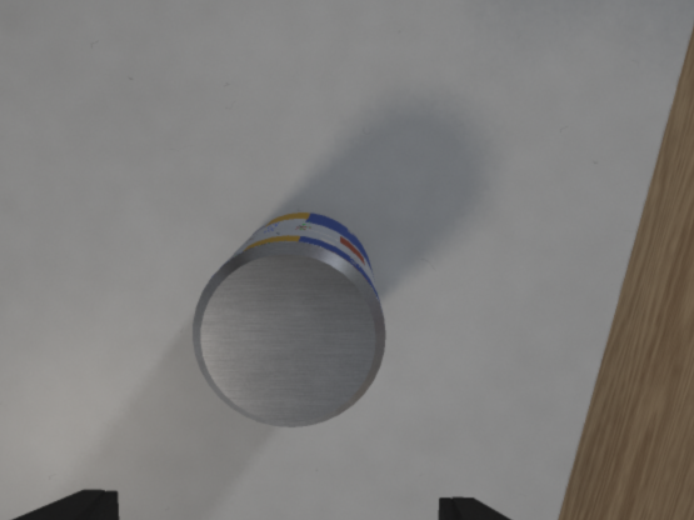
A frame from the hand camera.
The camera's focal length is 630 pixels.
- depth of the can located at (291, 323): 235 millimeters
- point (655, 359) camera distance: 1110 millimeters
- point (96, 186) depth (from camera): 334 millimeters
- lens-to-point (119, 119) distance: 328 millimeters
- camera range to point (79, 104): 326 millimeters
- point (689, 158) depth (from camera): 1048 millimeters
